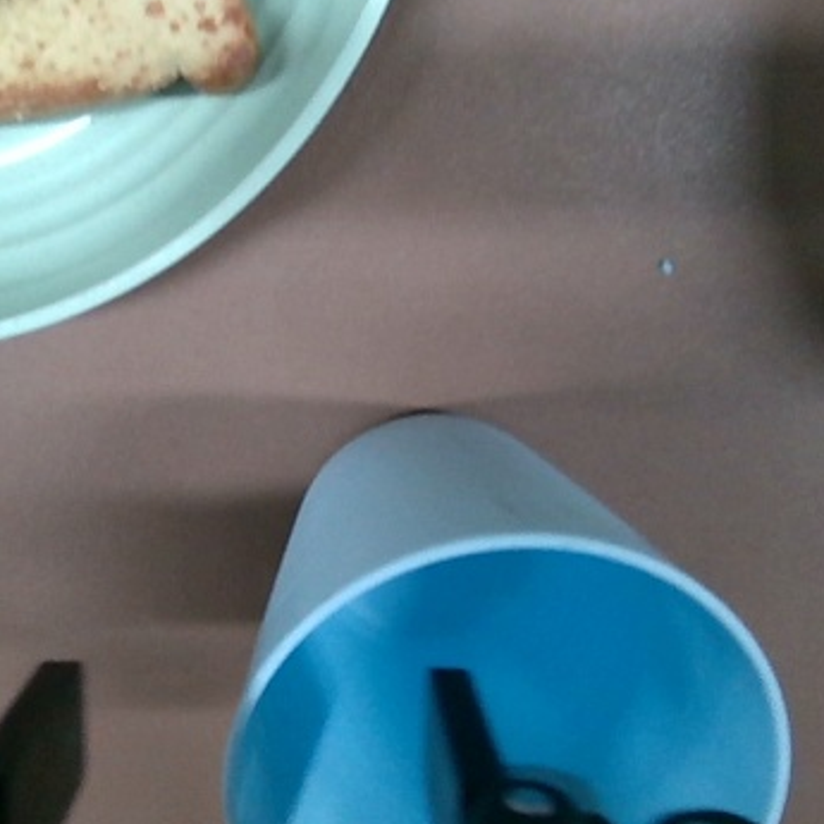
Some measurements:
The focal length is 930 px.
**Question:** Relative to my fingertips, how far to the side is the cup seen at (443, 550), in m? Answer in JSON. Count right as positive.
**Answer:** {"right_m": 0.027}

